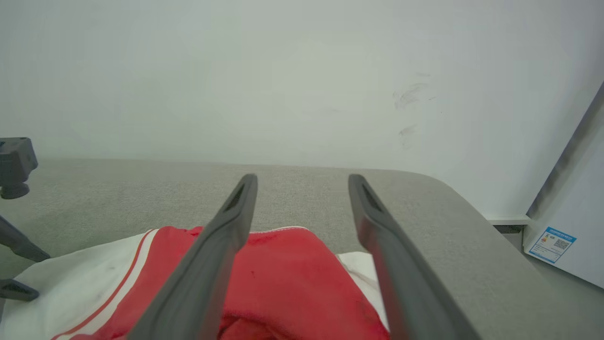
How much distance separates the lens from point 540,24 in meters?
0.52

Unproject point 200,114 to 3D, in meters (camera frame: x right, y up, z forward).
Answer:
(-0.257, 0.137, 0.587)

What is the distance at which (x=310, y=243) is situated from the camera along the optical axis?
0.710 feet

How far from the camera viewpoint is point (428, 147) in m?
0.65

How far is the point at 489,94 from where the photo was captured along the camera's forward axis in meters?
0.59

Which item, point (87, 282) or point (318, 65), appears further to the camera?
point (318, 65)

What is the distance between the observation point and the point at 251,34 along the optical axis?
508 mm

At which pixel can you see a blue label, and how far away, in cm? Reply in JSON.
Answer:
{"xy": [552, 243], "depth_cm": 62.6}

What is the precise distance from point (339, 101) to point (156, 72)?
0.45 m

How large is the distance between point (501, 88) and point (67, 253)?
2.946 ft

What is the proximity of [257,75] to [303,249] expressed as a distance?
460 millimetres

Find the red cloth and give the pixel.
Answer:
(283,283)

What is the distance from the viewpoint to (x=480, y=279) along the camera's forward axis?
243 millimetres

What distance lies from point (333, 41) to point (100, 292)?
57.2cm

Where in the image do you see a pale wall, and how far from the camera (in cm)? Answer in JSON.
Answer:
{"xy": [283, 71], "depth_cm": 54.5}

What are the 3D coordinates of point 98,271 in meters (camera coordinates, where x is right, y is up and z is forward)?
(-0.197, -0.101, 0.215)

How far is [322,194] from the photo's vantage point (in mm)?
358

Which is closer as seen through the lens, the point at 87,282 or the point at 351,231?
the point at 87,282

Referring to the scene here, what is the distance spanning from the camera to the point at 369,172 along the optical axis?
1.522ft

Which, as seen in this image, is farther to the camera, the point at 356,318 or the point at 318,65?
the point at 318,65
